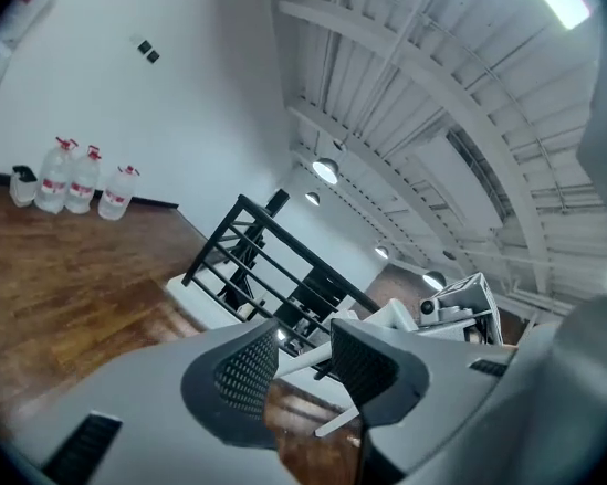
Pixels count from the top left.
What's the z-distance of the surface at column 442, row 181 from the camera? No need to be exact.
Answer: Depth: 1.66 meters.
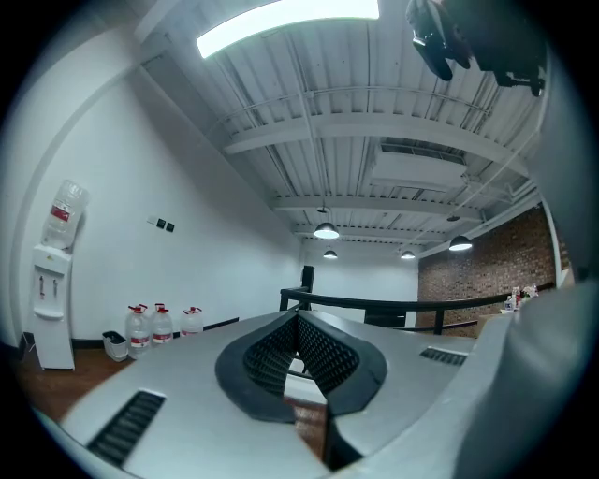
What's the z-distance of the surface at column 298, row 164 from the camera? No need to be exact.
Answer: Depth: 2.36 meters.
